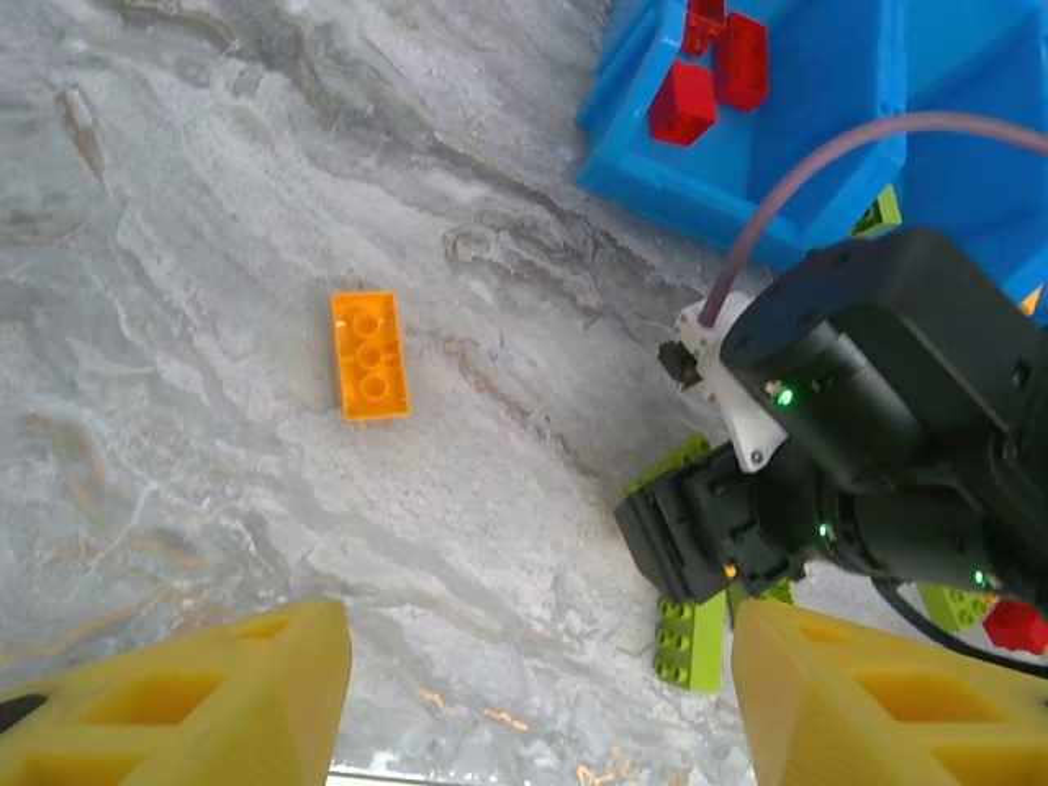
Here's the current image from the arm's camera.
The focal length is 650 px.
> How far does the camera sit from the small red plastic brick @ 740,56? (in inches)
18.0 in
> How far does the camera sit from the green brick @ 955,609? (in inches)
17.0 in
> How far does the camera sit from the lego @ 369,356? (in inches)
12.4 in
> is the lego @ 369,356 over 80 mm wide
No
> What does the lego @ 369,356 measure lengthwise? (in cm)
6.3 cm
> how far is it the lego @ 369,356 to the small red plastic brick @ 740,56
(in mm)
350 mm
